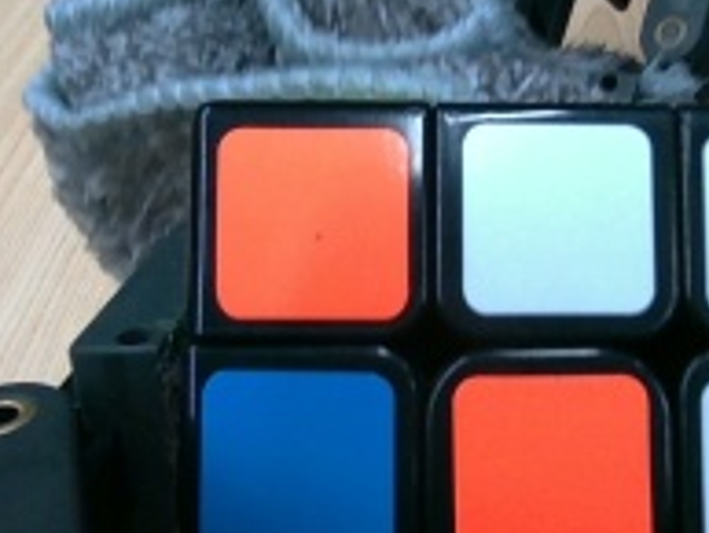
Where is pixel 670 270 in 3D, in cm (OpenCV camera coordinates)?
(2.7, 0.0, 6.6)

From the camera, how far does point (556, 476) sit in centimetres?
6.6

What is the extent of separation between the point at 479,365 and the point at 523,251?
10mm

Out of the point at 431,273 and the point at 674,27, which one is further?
the point at 674,27

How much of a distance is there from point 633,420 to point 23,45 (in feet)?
1.258

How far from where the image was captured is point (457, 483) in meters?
0.068

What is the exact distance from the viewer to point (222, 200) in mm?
71

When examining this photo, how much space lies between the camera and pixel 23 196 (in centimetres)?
31.8

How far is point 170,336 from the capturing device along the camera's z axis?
7.7 centimetres

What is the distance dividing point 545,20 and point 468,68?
47mm

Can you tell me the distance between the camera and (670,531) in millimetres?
65

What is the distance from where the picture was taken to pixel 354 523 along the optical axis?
0.226ft

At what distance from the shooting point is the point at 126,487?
0.078m

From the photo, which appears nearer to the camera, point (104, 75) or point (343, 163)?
point (343, 163)

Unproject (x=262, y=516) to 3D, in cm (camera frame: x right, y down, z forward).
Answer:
(-0.8, 2.2, 7.0)

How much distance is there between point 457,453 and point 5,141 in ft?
1.053

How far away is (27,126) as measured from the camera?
0.347m

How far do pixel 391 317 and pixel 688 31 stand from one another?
79mm

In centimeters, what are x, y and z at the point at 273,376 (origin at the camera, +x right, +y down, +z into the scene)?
(-0.7, 1.0, 7.0)

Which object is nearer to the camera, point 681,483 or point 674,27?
point 681,483
